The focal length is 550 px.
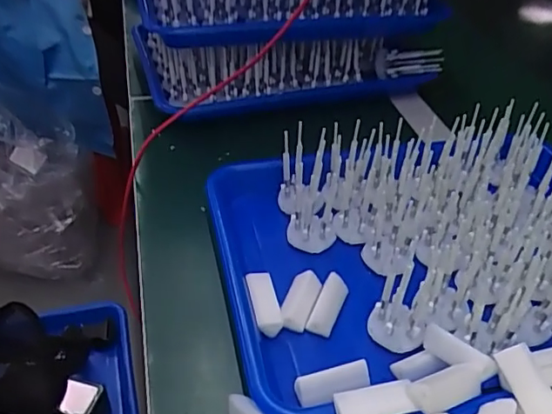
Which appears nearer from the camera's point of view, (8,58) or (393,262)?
(393,262)

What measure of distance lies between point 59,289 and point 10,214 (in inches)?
9.16

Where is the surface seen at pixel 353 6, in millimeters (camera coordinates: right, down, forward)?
(86, -222, 604)

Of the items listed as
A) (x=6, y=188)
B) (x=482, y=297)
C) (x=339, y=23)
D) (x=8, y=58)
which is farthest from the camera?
(x=6, y=188)

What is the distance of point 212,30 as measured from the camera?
0.506 metres

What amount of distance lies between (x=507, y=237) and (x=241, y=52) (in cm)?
31.9

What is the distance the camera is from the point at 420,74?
0.638 meters

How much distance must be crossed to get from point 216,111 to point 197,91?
3.4 centimetres

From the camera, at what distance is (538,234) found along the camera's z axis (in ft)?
1.475

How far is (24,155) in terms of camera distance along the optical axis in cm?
113.0

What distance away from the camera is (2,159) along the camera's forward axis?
117.3 cm

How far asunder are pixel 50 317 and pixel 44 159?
48.6 cm

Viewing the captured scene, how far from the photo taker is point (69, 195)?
1.261 metres

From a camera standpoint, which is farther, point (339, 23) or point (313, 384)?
point (339, 23)

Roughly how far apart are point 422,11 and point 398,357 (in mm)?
404

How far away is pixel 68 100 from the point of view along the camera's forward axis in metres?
1.145

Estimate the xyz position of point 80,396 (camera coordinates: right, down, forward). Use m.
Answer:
(-0.239, 0.231, 0.668)

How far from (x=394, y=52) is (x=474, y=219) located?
29.9cm

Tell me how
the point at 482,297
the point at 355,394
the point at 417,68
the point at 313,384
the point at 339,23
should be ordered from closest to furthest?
the point at 355,394 < the point at 313,384 < the point at 482,297 < the point at 339,23 < the point at 417,68

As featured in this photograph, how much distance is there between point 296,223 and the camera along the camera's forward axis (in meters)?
0.440

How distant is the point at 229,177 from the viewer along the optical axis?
47.5 cm

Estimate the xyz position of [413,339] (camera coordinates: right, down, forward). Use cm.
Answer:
(9.1, 8.8, 36.4)

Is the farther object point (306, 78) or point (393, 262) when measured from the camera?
point (306, 78)
